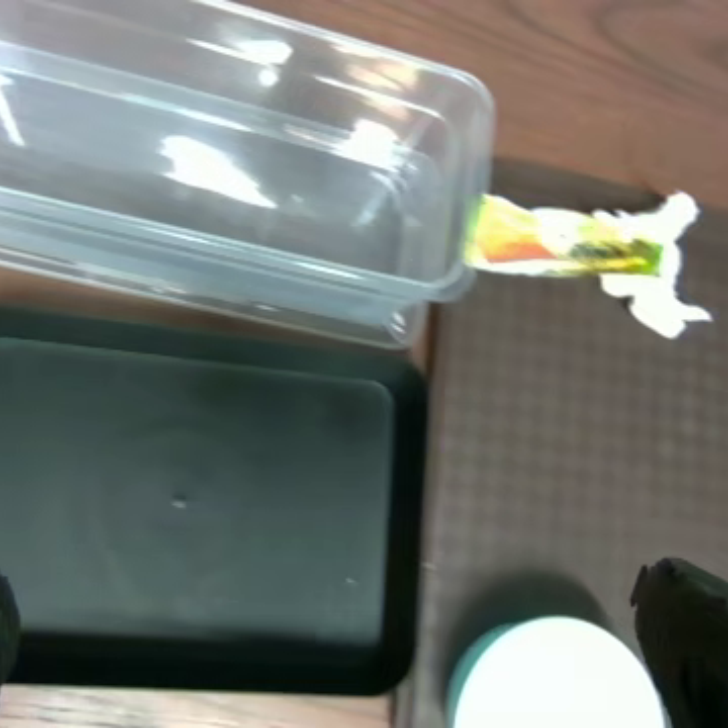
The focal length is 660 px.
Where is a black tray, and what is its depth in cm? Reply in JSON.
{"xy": [174, 472], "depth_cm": 38.1}
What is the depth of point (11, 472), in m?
0.365
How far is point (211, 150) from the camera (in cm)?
42.5
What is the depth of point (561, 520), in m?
0.418
